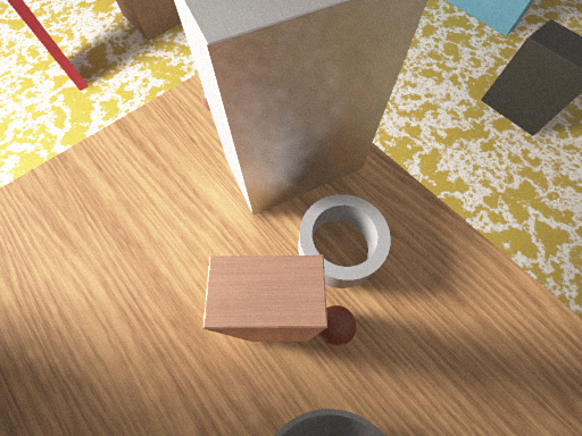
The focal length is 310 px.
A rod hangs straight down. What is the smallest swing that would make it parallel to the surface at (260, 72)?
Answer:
Approximately 0 deg.
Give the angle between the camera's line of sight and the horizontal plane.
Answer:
Approximately 67 deg.
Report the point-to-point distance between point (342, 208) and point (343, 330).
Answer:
Approximately 0.14 m.
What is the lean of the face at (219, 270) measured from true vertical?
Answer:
Approximately 90 deg.
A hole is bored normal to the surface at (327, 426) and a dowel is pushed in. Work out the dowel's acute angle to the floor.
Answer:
Approximately 40 deg.
